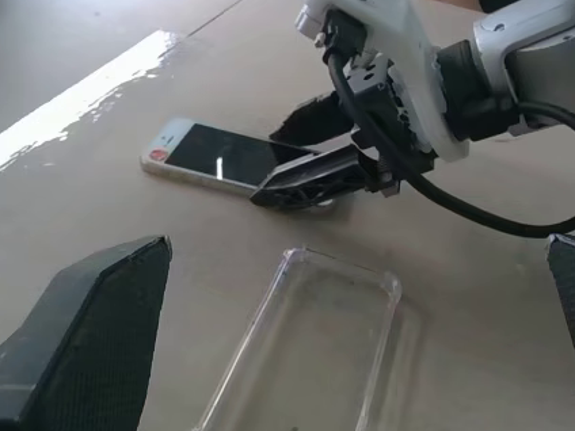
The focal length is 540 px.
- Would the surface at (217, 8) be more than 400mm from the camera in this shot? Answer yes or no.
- yes
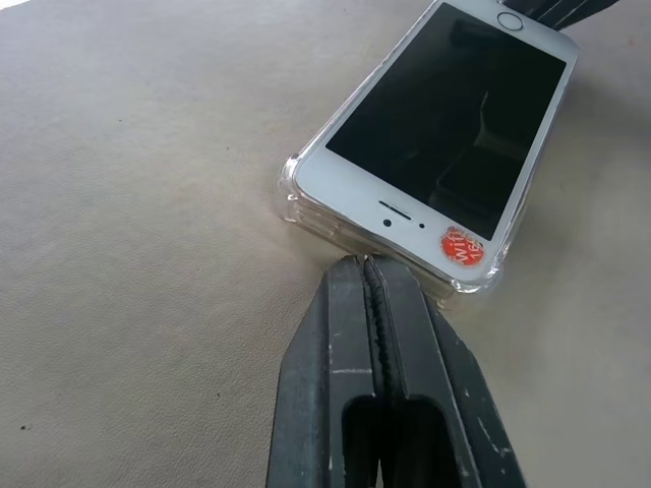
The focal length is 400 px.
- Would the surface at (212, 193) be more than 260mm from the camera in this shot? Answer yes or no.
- no
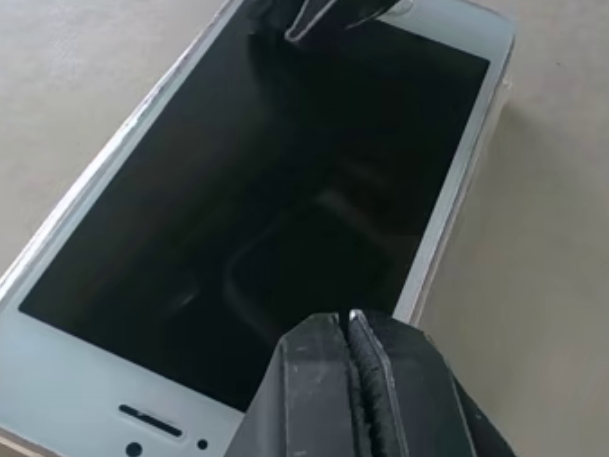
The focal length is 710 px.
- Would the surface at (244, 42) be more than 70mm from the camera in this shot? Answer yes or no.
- yes
